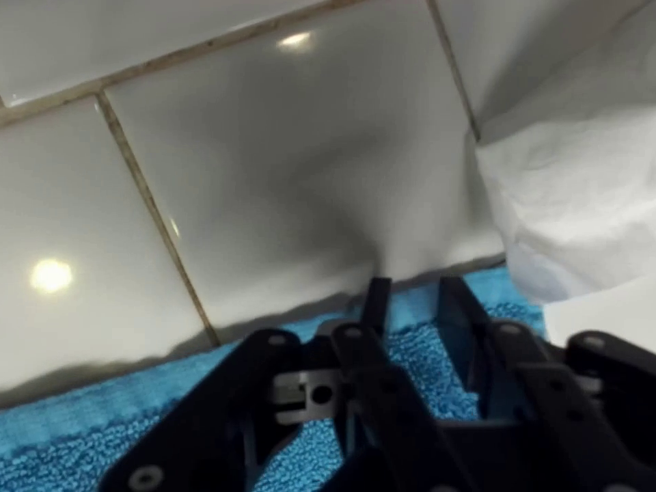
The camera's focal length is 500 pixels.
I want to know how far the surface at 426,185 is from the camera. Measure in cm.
Around 17.3 centimeters
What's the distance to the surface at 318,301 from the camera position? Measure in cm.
Around 16.8 centimeters
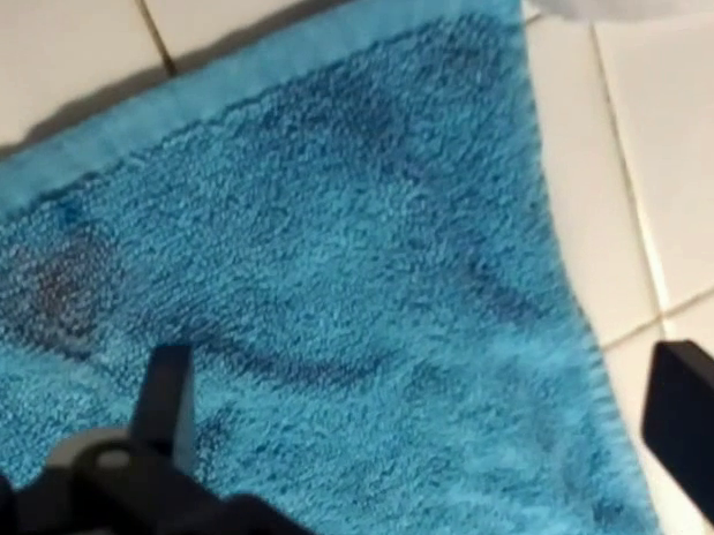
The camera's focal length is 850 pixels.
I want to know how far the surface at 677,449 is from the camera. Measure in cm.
Around 15.6 centimeters
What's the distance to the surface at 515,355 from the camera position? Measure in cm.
Around 27.3 centimeters
